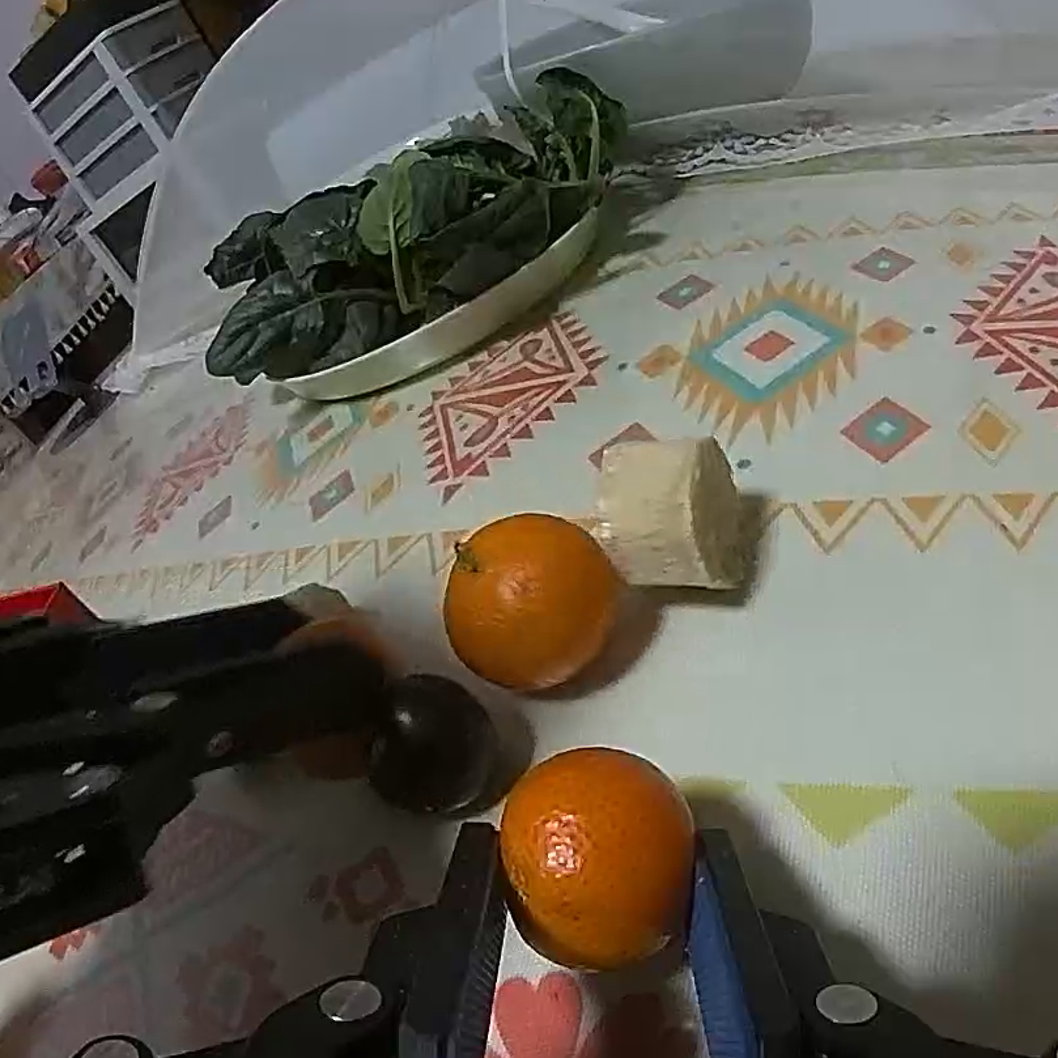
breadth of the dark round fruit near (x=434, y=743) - 25 millimetres
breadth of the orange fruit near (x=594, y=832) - 27 millimetres
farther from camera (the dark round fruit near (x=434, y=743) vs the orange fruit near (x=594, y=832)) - the dark round fruit
